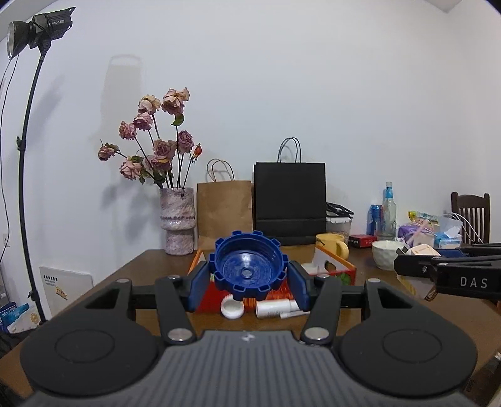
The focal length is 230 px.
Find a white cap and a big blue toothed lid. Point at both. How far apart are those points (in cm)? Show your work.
White cap: pixel (232, 309), depth: about 38.8 cm
Big blue toothed lid: pixel (248, 268), depth: about 15.8 cm
Gap in the image plane: about 14.0 cm
Depth gap = 38.8 - 15.8 = 23.0 cm
Total distance = sqrt(gap in the image plane^2 + depth gap^2) = sqrt(14.0^2 + 23.0^2) = 26.9 cm
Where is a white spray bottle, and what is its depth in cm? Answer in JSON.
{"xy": [276, 308], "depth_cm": 38.0}
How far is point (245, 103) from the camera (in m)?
0.877
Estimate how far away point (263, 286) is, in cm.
13.8
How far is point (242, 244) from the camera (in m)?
0.166
